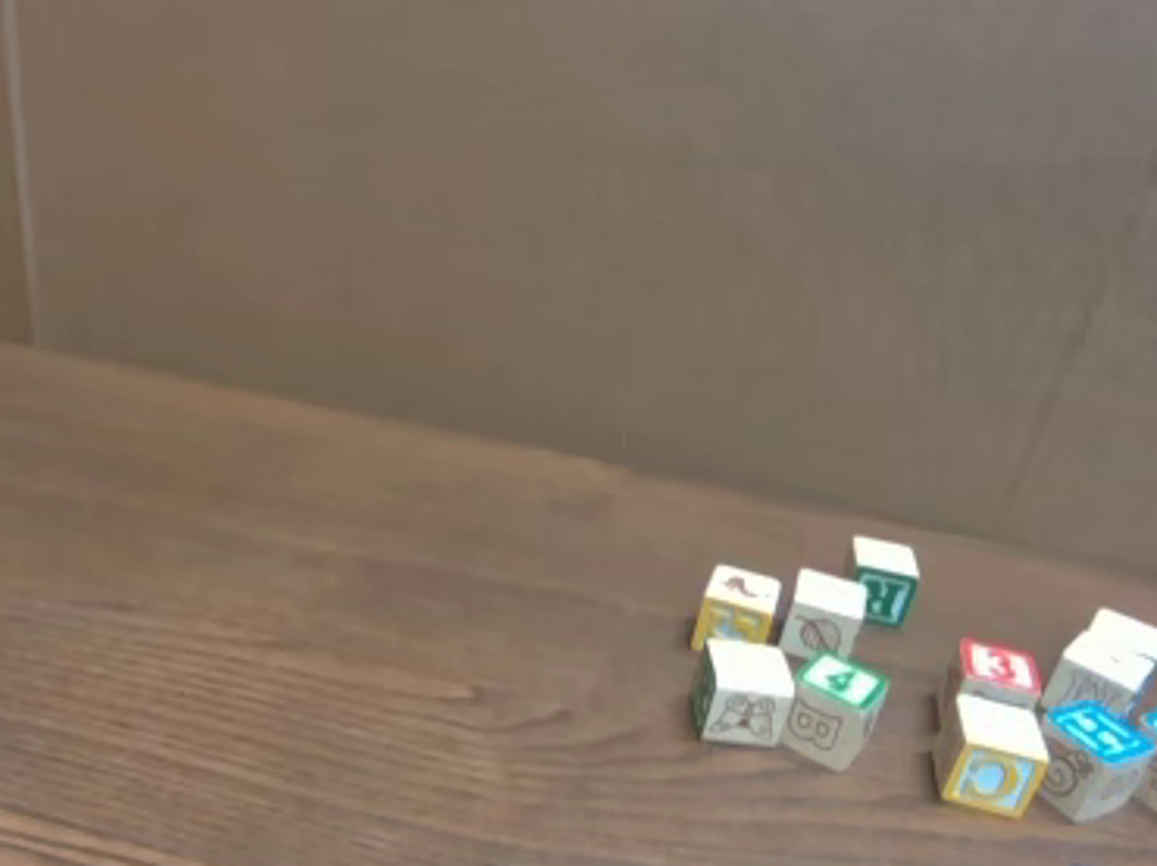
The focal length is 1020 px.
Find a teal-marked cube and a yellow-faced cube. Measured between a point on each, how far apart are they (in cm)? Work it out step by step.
Teal-marked cube: pixel (883, 573), depth ~ 48.2 cm
Yellow-faced cube: pixel (989, 755), depth ~ 37.2 cm
Gap across the image ~ 6.6 cm
Depth gap = 48.2 - 37.2 = 11.0 cm
Distance = sqrt(gap across the image**2 + depth gap**2) = sqrt(6.6**2 + 11.0**2) = 12.8 cm
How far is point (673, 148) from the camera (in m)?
0.56
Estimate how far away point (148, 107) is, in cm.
64.5
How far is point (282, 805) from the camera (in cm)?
34.2
